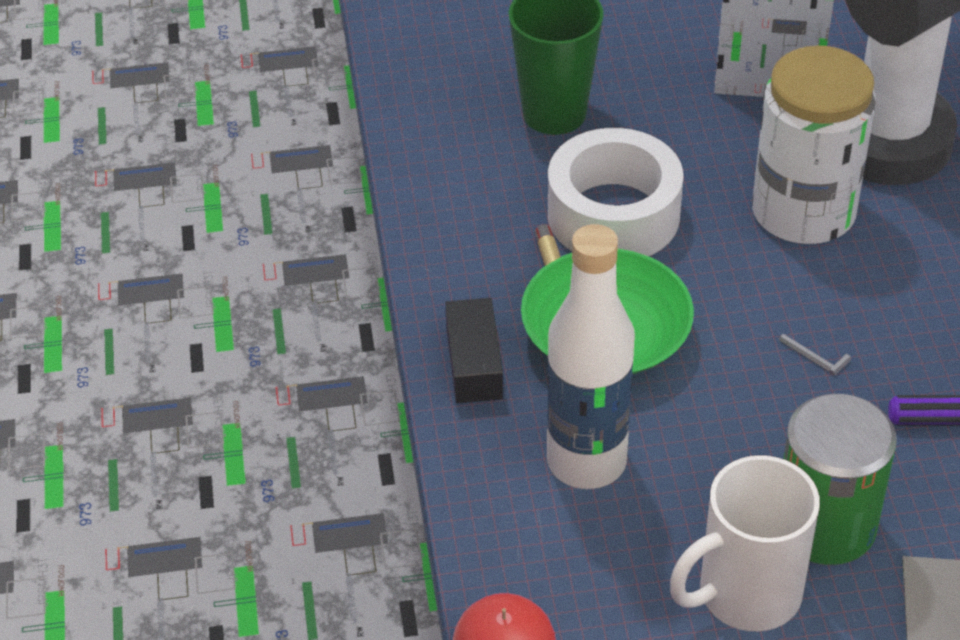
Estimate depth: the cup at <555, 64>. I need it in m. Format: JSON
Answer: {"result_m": 1.67}
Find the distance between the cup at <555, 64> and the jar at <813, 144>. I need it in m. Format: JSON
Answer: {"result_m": 0.24}
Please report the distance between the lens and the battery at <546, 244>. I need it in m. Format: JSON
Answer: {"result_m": 1.63}
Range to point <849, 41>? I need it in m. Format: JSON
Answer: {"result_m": 1.82}
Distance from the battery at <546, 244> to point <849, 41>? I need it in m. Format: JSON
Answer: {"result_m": 0.39}
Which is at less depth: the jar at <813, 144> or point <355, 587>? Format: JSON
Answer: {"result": "jar at <813, 144>"}
